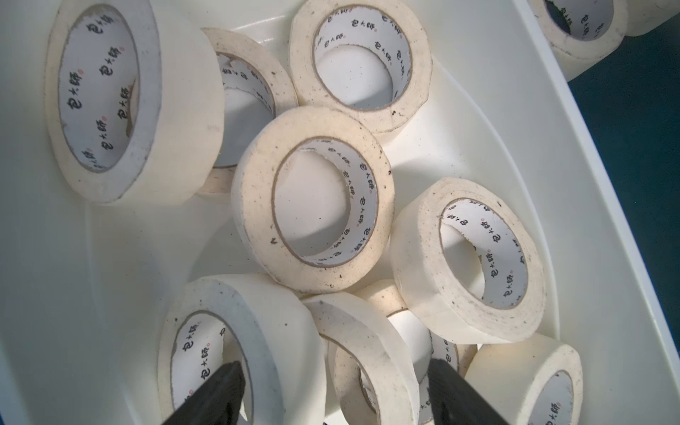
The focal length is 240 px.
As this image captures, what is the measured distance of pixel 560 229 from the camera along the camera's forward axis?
0.580 ft

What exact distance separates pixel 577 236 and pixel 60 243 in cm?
33.4

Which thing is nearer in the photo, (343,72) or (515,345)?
(515,345)

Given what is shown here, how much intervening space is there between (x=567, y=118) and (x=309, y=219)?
0.189 meters

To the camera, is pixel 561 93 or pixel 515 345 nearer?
pixel 561 93

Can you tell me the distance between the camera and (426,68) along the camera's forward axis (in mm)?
192

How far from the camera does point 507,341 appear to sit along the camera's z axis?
148mm

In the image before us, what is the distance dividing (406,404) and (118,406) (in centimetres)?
16.8

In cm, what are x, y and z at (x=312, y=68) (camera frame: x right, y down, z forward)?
(-1.8, -10.7, 17.7)

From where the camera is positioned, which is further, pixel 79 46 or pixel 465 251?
pixel 465 251

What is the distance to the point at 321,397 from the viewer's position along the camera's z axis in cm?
12.3

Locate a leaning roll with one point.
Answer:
(228, 332)

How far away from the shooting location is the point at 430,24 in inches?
7.66

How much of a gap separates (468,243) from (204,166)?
0.228 m

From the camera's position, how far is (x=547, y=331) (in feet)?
0.681

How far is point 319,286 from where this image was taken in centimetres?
15.7

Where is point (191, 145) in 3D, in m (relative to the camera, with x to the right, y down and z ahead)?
(-0.078, -0.038, 0.126)

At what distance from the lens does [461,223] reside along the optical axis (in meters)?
0.211
